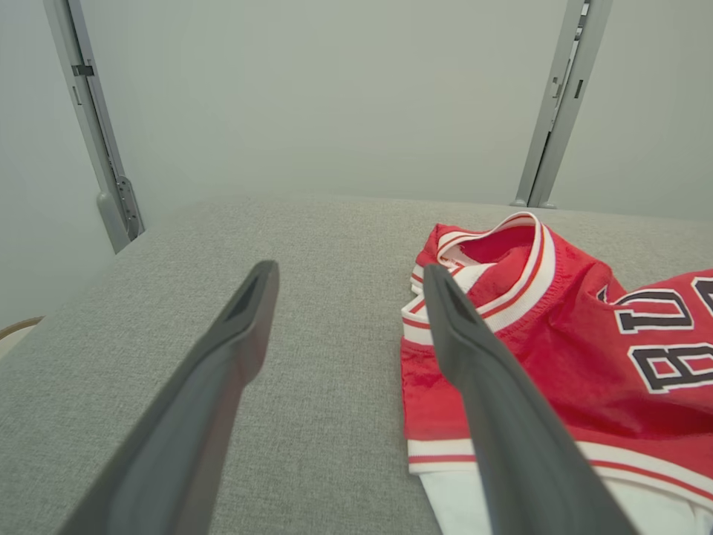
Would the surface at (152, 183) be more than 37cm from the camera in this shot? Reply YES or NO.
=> YES
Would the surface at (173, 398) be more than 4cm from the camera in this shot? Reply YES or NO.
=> YES
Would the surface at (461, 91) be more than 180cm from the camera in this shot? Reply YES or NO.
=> NO
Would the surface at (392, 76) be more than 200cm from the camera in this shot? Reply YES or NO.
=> NO
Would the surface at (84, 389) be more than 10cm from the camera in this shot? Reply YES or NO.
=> YES
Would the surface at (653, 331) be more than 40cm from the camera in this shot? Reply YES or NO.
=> NO
